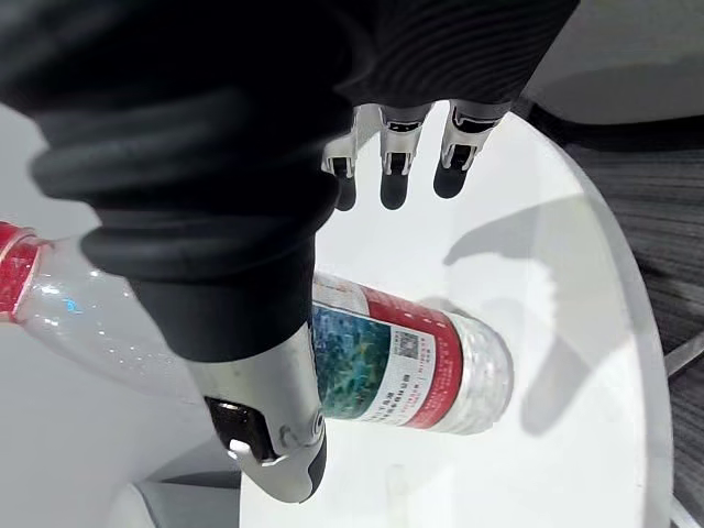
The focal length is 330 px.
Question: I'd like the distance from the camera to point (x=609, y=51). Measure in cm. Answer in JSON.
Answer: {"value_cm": 40.7}

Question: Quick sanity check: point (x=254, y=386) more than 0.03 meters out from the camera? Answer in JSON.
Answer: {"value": true}

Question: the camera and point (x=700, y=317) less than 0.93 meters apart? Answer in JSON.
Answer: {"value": true}

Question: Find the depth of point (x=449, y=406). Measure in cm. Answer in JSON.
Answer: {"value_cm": 15.3}

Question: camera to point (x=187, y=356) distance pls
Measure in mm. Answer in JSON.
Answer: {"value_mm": 62}

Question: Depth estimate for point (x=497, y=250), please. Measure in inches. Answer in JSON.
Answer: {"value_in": 7.7}

